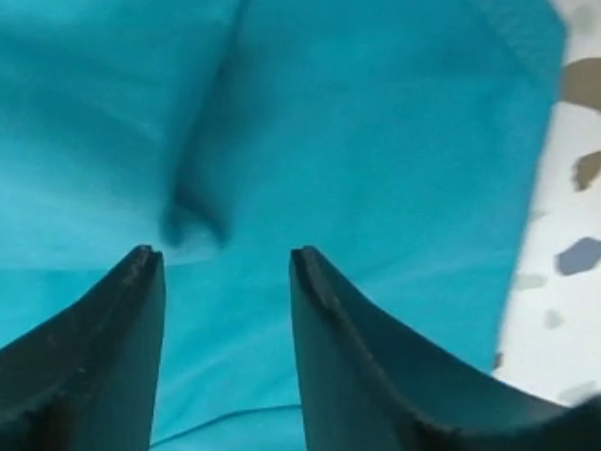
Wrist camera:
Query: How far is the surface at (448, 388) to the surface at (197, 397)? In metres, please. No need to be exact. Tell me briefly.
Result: Close to 0.20 m.
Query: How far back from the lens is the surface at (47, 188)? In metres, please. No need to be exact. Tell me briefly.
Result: Depth: 0.18 m.
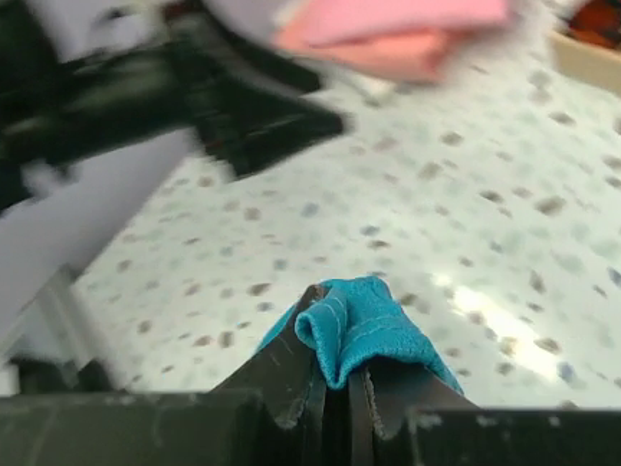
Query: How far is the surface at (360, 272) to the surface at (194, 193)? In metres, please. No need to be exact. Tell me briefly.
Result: Close to 0.30 m.
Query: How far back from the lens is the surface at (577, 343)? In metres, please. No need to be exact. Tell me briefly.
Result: Depth: 0.45 m.
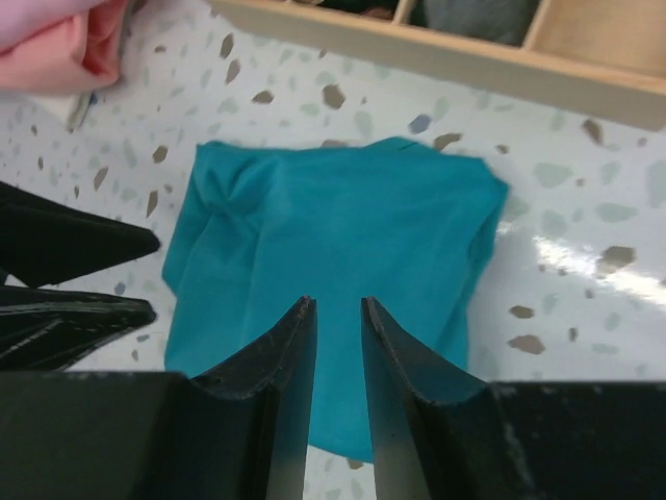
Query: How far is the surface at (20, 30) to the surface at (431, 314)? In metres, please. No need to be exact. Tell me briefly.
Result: Close to 0.41 m.
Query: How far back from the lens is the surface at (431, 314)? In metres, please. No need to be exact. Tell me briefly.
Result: Depth: 0.24 m.
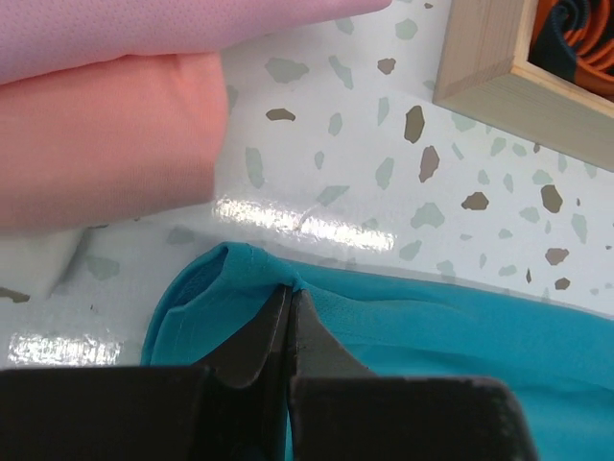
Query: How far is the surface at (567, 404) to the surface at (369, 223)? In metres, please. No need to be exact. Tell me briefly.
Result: Close to 0.18 m.
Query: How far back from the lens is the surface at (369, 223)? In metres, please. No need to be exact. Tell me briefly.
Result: Depth: 0.20 m.
